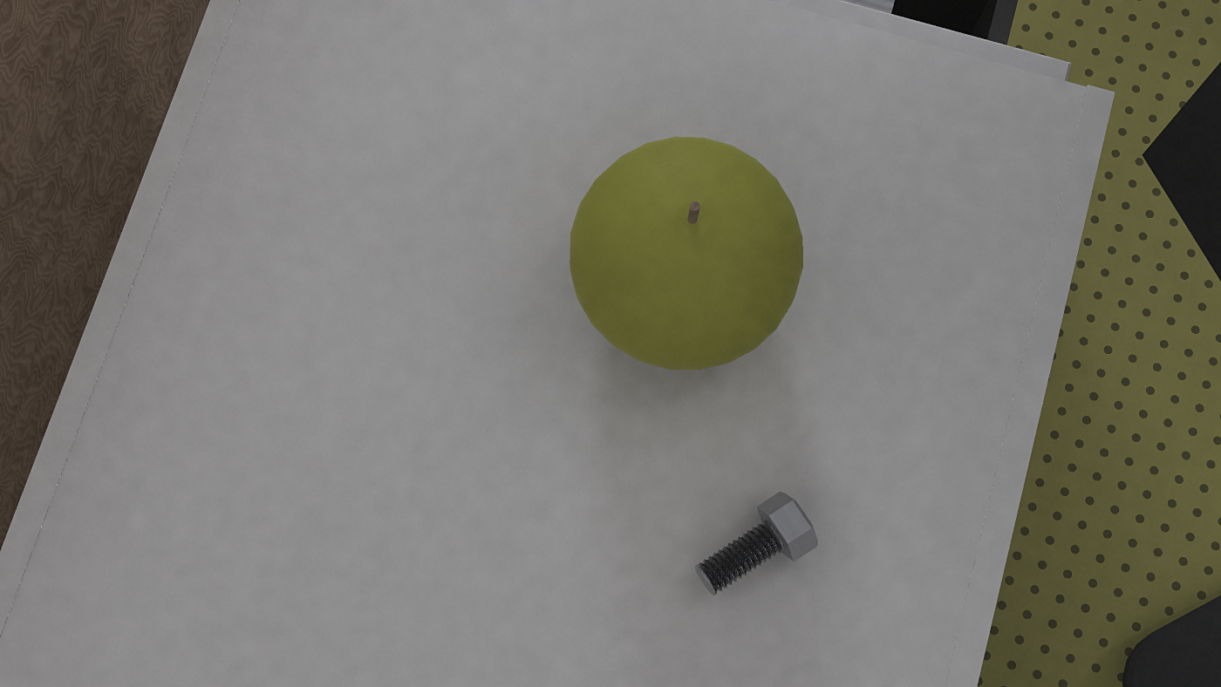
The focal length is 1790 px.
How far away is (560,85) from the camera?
1.731 feet

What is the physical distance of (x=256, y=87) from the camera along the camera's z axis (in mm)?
526

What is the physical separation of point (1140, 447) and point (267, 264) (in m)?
0.426

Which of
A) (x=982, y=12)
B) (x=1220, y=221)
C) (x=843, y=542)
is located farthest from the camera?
(x=982, y=12)

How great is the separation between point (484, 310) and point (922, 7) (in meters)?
0.344

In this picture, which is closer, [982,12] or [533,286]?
[533,286]

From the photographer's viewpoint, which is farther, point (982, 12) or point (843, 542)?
point (982, 12)

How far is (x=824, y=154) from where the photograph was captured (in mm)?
523

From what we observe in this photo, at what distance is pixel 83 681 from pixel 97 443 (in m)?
0.065

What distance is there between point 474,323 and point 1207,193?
29.9 centimetres

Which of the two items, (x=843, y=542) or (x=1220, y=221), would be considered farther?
(x=1220, y=221)

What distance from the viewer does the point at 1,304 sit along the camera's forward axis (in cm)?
63.9

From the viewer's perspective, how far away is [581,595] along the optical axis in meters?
0.489

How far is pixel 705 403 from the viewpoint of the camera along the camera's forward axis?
504mm

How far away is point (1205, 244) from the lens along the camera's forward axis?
2.207 feet

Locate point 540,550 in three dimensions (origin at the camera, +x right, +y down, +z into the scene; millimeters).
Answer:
(-19, 57, 492)

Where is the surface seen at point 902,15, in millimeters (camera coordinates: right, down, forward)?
(128, -144, 787)

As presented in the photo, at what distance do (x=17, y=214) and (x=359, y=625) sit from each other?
23.2 centimetres

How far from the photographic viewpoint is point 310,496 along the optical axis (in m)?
0.495

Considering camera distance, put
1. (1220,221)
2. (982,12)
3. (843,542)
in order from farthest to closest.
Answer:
1. (982,12)
2. (1220,221)
3. (843,542)

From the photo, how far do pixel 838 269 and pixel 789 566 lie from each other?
87 mm

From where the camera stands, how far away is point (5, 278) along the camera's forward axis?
0.634 m

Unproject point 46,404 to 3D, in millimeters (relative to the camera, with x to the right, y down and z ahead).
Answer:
(-225, 25, 715)
